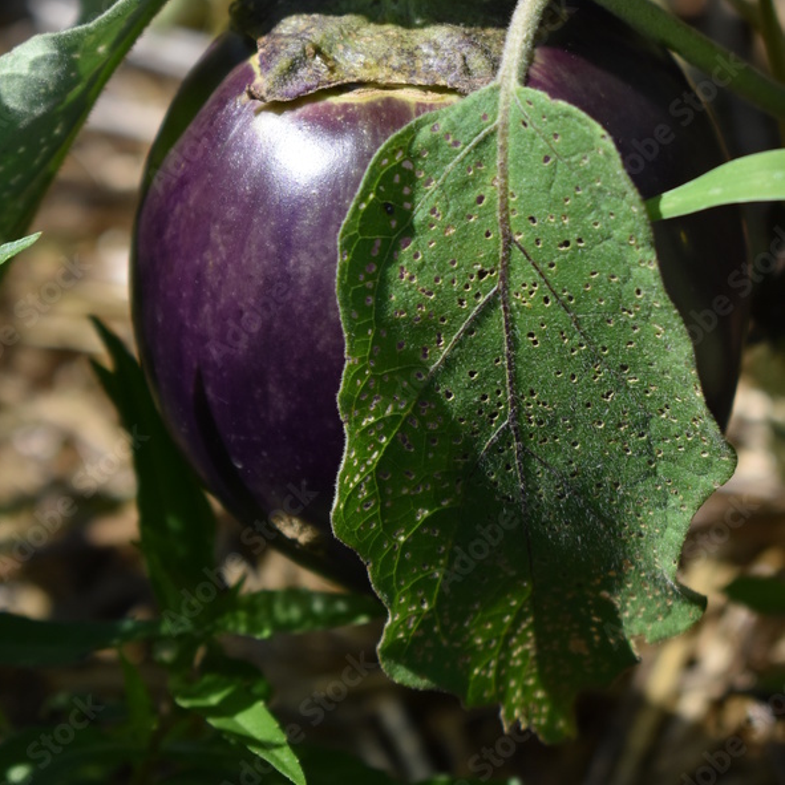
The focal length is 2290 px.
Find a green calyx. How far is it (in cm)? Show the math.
Position in the image: (376, 21)
Opposite edges: (238, 29), (509, 13)
Apparent size = √((509 - 238)² + (29 - 13)²) = 271 px
True size ≈ 5.0 cm
Distance from the camera = focal length × true size / apparent size = 2290 × 5.0 / 271 = 42.3 cm
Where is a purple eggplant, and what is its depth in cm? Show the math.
Position in the image: (286, 251)
Opposite edges: (142, 347), (705, 113)
Apparent size = √((705 - 142)² + (347 - 113)²) = 610 px
True size ≈ 11.1 cm
Distance from the camera = focal length × true size / apparent size = 2290 × 11.1 / 610 = 41.7 cm
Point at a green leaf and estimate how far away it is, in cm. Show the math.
Position in the image: (514, 407)
Opposite edges: (493, 88), (546, 736)
Apparent size = √((546 - 493)² + (736 - 88)²) = 650 px
True size ≈ 11.0 cm
Distance from the camera = focal length × true size / apparent size = 2290 × 11.0 / 650 = 38.8 cm
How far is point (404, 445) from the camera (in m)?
0.392
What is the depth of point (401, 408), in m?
0.389
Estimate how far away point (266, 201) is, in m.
0.409
